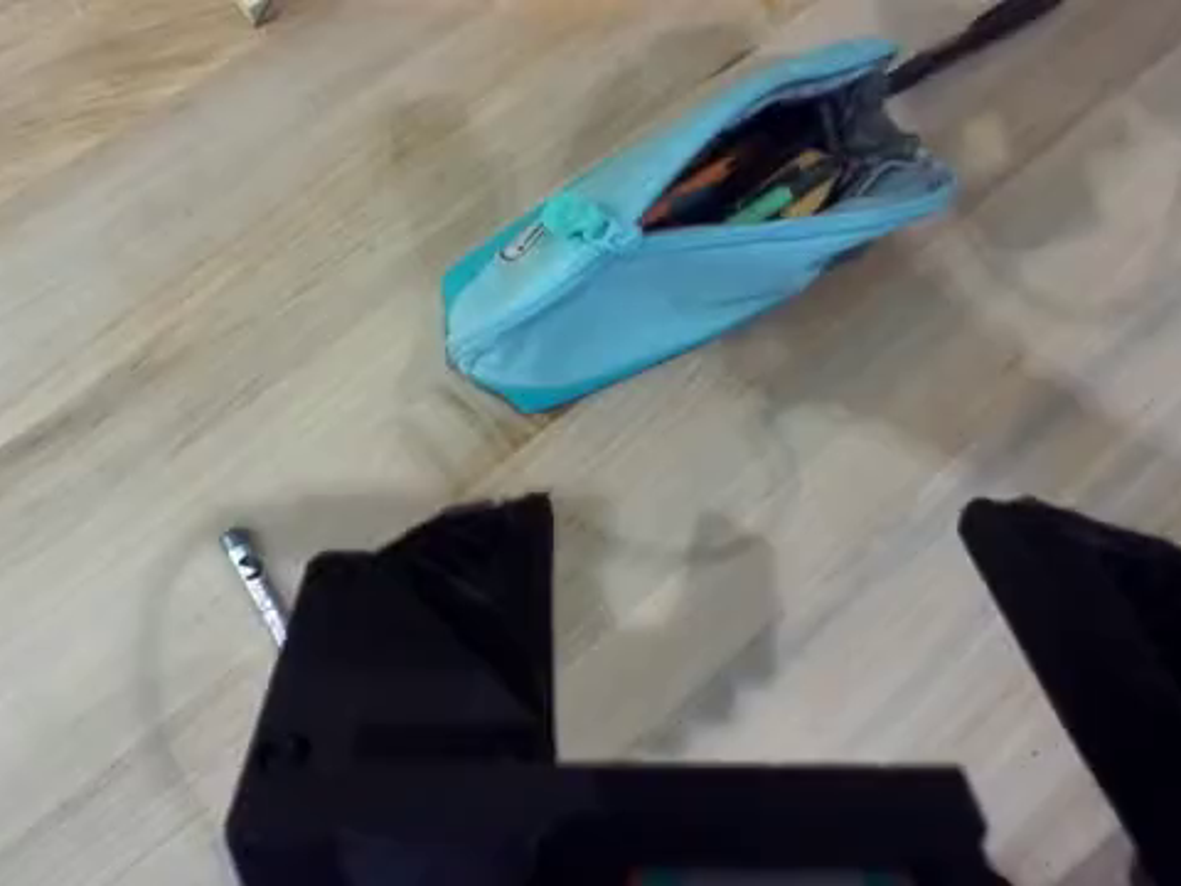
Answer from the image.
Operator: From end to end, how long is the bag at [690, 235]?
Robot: 23.3 cm
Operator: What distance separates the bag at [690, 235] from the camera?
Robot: 34.0 cm
